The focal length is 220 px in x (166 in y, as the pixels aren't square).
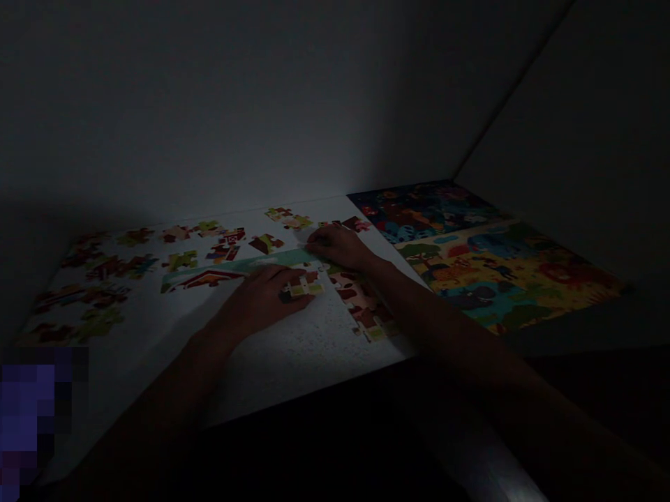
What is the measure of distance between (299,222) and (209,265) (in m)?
0.208

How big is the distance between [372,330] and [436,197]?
47.0cm

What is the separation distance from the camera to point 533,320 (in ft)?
1.067

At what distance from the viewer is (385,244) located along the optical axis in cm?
42.7

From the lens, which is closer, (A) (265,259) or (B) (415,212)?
(A) (265,259)

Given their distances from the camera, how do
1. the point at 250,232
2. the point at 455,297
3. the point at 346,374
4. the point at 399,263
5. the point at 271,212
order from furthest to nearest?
the point at 271,212, the point at 250,232, the point at 399,263, the point at 455,297, the point at 346,374

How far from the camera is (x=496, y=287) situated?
367mm

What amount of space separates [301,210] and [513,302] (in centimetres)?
44.6

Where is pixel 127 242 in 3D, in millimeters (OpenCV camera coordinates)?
(-412, -23, 409)

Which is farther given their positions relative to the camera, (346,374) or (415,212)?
(415,212)

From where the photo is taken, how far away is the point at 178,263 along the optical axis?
0.373 meters

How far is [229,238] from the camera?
16.65 inches

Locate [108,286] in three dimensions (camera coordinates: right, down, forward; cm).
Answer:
(-36.9, 7.7, 33.3)

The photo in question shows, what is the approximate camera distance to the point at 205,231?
1.432ft

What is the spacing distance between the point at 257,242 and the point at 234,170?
0.248 meters

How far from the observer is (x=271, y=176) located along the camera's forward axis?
0.504m

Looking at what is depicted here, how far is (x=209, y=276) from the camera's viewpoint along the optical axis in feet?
1.156

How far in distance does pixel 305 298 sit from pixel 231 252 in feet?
0.634

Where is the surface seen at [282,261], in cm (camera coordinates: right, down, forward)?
(-9.3, 2.6, 38.3)

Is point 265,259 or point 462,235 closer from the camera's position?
point 265,259

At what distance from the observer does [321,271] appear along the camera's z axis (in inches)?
14.67

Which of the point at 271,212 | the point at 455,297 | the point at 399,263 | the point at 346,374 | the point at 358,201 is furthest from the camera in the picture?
the point at 358,201

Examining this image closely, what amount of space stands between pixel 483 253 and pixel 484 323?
0.592 ft
